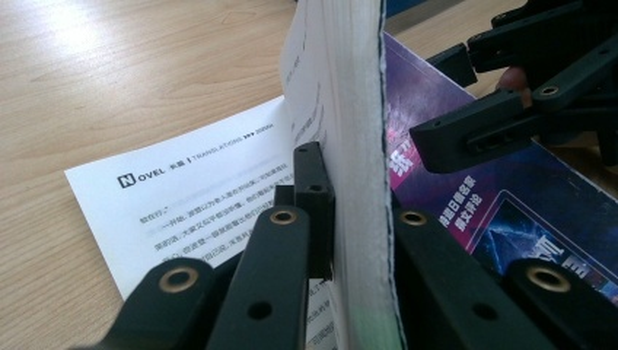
depth of the white printed page at column 197, row 181
Approximately 151 millimeters.
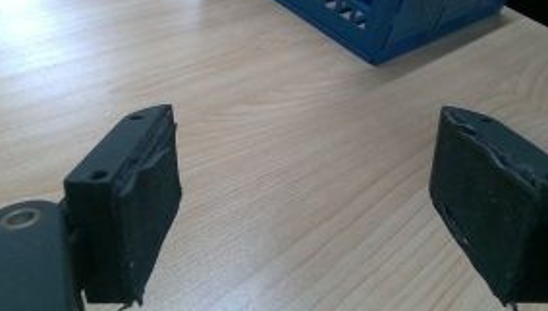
depth of the spot at column 195, row 58
Approximately 323 millimeters.
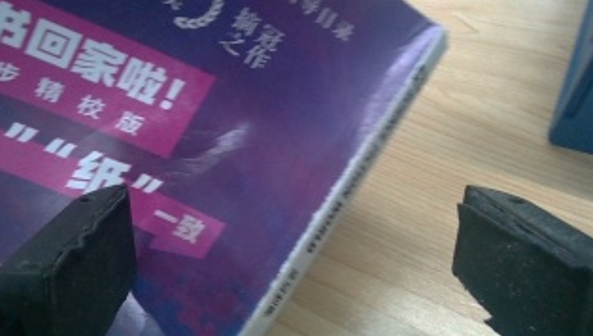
depth of the spot at column 531, row 125
Approximately 185 millimeters.
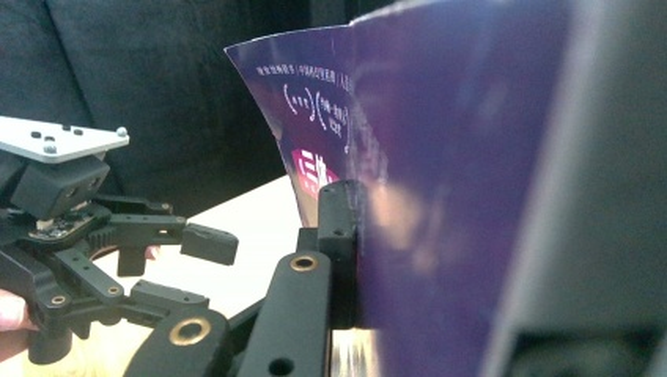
depth of the spot at column 192, row 102
Approximately 1171 millimeters.
